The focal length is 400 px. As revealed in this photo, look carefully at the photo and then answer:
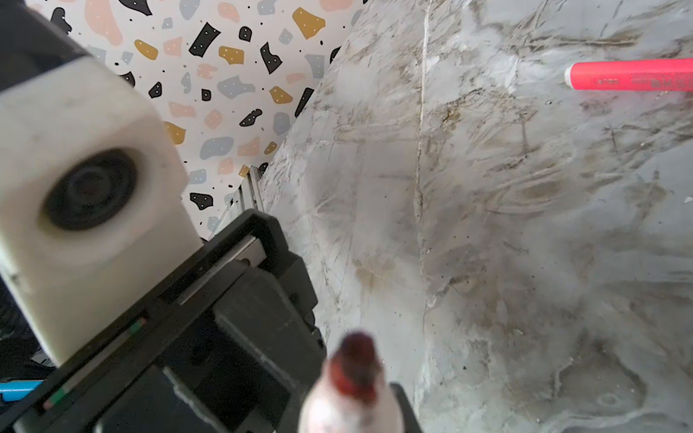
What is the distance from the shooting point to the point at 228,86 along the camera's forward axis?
25.59 inches

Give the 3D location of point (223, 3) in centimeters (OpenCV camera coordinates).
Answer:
(-19.0, -31.0, 59.2)

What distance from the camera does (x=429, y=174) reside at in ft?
1.085

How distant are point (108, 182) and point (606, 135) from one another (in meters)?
0.244

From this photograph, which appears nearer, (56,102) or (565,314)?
(56,102)

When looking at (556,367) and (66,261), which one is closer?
(66,261)

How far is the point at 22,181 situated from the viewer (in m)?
0.063

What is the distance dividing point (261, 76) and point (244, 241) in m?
0.567

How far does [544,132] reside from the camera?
255mm

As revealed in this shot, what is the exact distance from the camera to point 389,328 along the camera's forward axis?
304 millimetres

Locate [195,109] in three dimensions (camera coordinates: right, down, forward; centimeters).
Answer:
(-25.1, -16.9, 65.2)

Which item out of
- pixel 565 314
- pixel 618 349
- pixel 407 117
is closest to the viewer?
pixel 618 349

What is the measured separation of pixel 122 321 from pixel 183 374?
25 millimetres

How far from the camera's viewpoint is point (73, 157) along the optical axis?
0.217ft

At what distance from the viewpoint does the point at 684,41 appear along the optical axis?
0.672 feet

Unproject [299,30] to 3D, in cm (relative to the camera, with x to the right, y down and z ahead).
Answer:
(-7.7, -29.1, 63.9)

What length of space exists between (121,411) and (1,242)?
0.181 ft

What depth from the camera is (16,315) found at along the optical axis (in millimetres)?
128

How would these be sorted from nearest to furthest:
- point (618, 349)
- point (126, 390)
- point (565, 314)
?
point (126, 390), point (618, 349), point (565, 314)

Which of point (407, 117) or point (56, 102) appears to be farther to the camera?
point (407, 117)

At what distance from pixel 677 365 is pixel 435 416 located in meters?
0.127

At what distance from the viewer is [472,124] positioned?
1.018 ft

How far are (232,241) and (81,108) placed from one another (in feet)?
0.276
